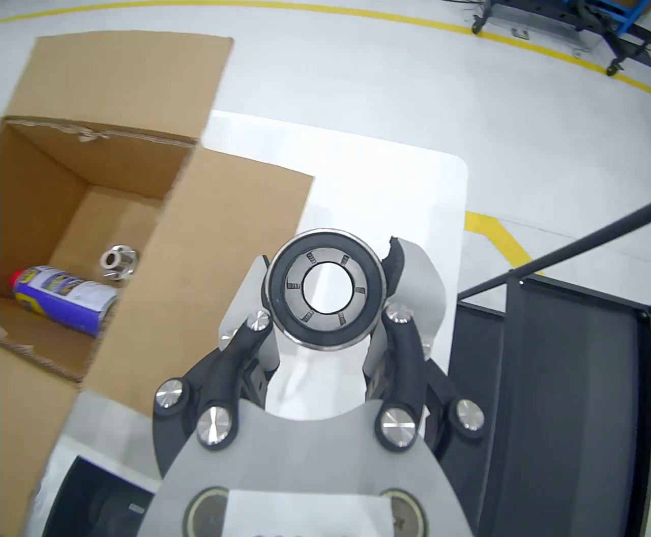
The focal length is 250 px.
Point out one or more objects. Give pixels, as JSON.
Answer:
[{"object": "bearing ring", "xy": [370, 291]}]

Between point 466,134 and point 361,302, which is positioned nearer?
point 361,302

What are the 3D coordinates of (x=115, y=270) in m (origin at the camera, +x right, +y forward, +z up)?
(-0.297, 0.344, -0.014)

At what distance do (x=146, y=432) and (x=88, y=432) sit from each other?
3.41 inches

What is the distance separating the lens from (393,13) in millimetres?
1591

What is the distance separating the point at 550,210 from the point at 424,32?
1438 mm

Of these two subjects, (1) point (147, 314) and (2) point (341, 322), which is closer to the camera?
(2) point (341, 322)

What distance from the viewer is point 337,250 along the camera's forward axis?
0.108 m

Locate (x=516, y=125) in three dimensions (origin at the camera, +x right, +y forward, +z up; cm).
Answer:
(110.3, 123.8, 75.4)

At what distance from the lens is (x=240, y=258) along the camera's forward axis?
19.9cm

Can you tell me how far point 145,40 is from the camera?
0.249m

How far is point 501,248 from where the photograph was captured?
3.396 feet

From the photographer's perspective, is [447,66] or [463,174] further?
[447,66]

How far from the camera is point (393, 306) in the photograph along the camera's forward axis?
0.086 metres

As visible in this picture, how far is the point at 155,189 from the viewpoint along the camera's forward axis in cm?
35.7

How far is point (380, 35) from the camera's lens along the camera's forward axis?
1.507 meters

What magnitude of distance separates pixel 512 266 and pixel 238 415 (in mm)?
1290

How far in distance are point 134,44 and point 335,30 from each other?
1.877 meters
